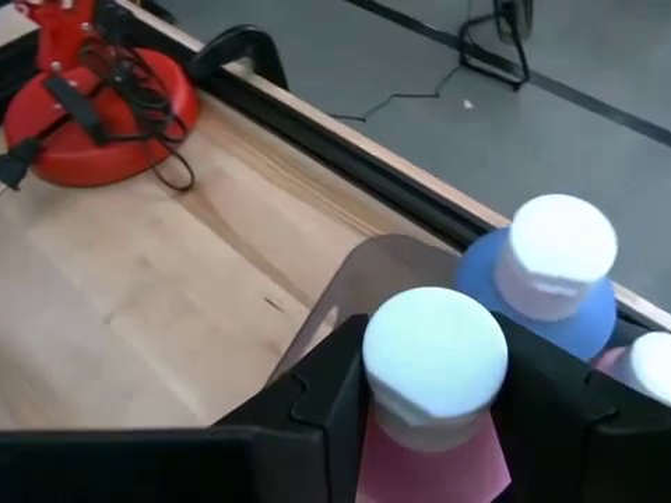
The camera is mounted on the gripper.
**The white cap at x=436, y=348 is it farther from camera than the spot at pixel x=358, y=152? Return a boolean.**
False

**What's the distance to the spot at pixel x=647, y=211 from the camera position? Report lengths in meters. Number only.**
1.258

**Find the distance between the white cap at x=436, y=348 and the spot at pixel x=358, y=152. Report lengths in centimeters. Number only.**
28.2

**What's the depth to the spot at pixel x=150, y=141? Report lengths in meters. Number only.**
0.364

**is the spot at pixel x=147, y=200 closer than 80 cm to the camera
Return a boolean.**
True

